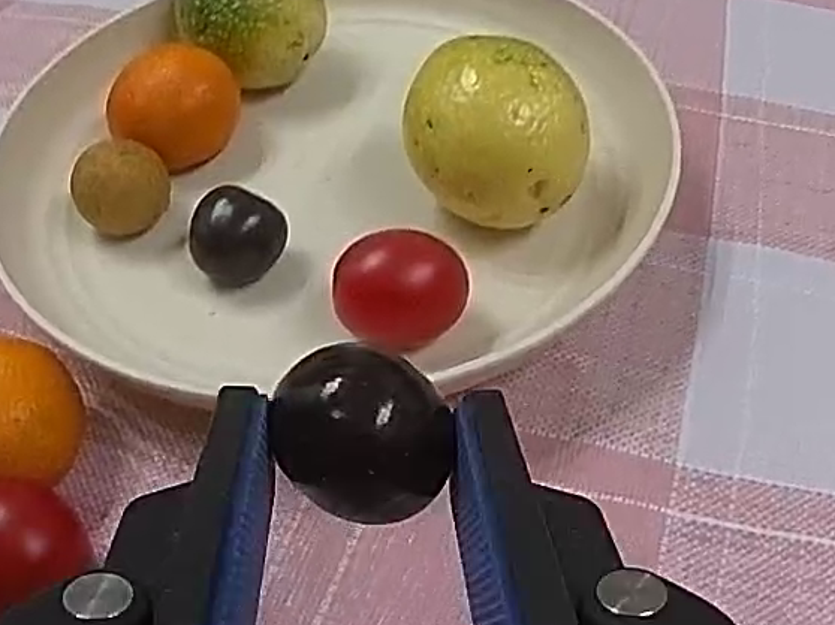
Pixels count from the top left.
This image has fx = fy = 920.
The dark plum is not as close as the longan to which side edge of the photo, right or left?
left
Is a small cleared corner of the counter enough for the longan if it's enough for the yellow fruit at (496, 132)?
yes
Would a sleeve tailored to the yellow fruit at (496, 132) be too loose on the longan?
yes
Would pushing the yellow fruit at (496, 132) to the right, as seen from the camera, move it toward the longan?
no
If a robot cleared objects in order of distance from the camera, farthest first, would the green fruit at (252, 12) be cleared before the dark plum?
yes
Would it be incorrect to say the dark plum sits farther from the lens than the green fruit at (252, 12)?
yes
